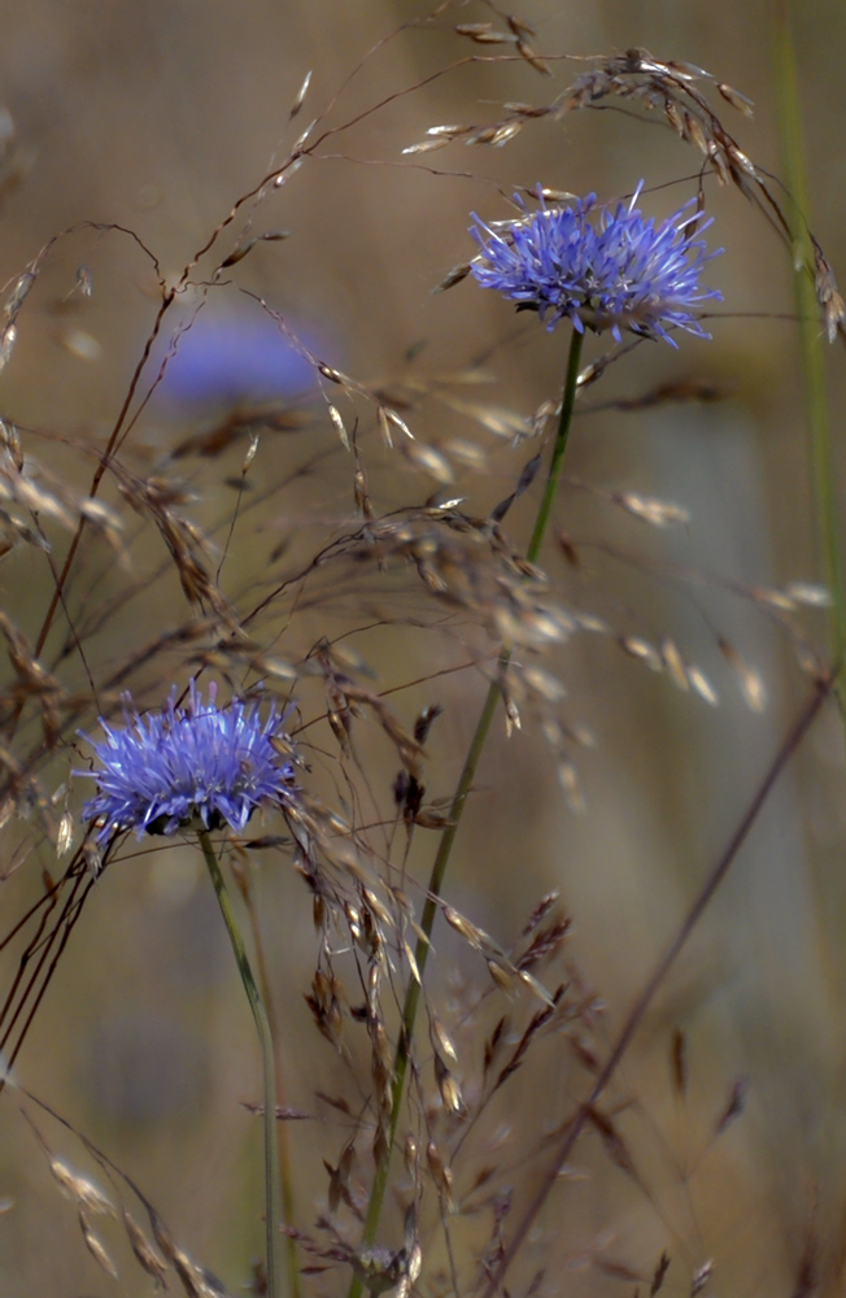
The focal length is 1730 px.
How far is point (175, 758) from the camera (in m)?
0.17
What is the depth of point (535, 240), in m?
0.19
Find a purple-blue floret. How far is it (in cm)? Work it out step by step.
Pixel: (600, 266)
Edges: (480, 253), (722, 295)
Size in pixels = √((722 − 480)² + (295 − 253)²) = 246 px
True size ≈ 2.7 cm
Depth = focal length × true size ÷ size in pixels = 1730 × 2.7 ÷ 246 = 19.0 cm
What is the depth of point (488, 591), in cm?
15.7
